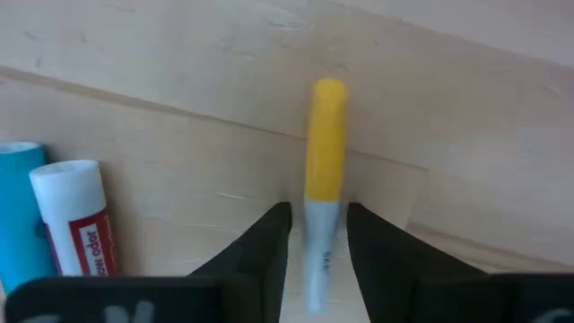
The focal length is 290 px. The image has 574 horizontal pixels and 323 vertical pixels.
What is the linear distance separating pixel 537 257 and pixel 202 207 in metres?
0.120

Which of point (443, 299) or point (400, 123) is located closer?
point (443, 299)

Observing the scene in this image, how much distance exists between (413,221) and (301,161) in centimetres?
4.5

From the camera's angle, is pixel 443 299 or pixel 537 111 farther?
pixel 537 111

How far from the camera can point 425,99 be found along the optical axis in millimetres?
89

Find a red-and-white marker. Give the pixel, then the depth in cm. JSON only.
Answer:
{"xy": [76, 228], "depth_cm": 8.7}

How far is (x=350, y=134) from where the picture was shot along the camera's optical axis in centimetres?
9.1

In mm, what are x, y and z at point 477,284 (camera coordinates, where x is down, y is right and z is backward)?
(17, 27, -42)

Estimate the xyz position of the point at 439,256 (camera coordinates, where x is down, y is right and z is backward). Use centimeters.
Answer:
(2.1, 3.4, -6.6)

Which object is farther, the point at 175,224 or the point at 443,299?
the point at 175,224

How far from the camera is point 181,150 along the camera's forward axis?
92mm

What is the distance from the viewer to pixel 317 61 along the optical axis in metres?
0.086

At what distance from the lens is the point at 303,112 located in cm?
8.9

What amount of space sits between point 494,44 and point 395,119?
0.035 metres

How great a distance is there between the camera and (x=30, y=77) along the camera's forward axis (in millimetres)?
86

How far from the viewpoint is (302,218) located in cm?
9.8

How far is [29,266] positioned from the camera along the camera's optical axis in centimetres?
8.9

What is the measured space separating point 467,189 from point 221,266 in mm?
83
